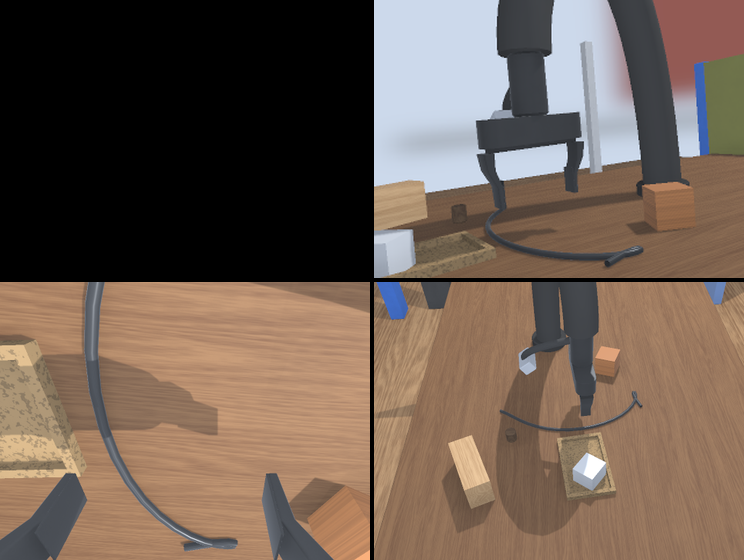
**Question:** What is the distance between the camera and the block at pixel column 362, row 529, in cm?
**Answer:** 15.5

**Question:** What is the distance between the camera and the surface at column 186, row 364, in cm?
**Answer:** 14.0

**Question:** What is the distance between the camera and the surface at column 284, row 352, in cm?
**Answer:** 13.1

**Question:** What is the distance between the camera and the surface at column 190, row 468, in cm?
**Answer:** 18.4

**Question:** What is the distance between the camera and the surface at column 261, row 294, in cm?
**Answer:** 11.7

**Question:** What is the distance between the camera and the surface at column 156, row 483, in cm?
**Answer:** 19.5

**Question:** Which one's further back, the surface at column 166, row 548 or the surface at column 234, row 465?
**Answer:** surface at column 166, row 548

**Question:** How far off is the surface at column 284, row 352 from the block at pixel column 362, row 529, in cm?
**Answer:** 13.3

